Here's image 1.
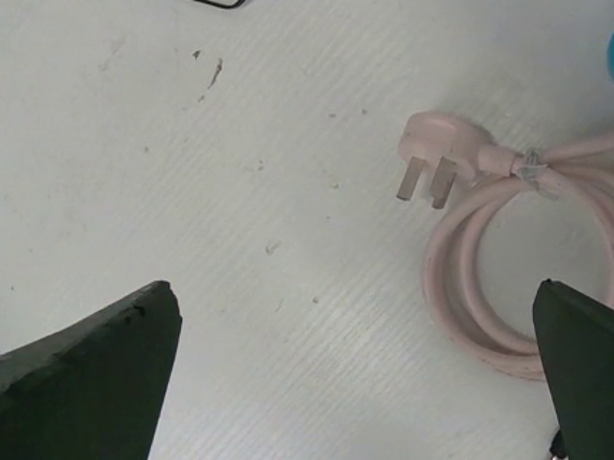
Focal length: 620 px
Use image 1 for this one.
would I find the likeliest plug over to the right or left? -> right
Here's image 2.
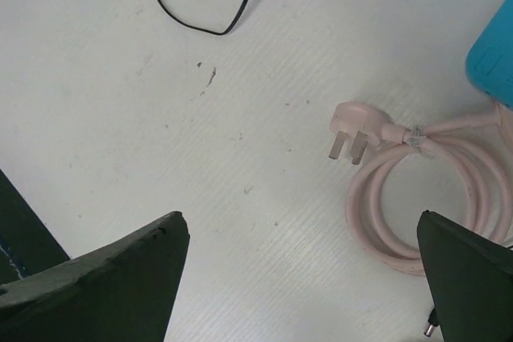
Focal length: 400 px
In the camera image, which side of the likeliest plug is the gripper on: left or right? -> left
